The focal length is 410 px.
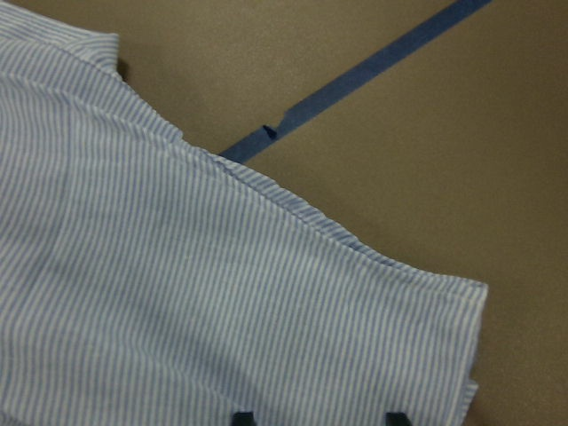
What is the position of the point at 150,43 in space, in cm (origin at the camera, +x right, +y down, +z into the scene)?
(-6.5, -8.2, 19.9)

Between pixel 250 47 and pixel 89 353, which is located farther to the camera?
pixel 250 47

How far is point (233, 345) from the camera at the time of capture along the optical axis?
0.160 meters

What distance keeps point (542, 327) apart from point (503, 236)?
0.038 m

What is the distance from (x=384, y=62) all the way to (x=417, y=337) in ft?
0.401

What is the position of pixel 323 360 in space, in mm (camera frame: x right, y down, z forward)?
(15, 57, 157)

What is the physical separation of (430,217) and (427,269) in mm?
22

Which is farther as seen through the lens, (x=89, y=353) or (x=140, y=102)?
(x=140, y=102)

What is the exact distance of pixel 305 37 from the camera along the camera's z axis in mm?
195

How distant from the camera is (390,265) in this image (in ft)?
0.534

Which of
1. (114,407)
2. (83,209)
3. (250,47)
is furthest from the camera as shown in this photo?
(250,47)

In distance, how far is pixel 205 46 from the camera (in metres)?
0.197

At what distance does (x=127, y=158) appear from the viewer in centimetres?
17.6

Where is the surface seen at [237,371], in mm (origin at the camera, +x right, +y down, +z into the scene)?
(-18, 61, 157)

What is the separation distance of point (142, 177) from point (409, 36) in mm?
138

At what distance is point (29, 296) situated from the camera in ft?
0.516

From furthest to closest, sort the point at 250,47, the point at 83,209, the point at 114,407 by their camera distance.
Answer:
1. the point at 250,47
2. the point at 83,209
3. the point at 114,407

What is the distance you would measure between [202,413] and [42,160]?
124mm

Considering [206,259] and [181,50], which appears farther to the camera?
[181,50]

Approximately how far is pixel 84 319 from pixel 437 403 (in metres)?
0.136

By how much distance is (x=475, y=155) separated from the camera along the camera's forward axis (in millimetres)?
179

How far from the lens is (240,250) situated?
0.170m

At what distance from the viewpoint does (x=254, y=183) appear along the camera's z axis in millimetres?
172
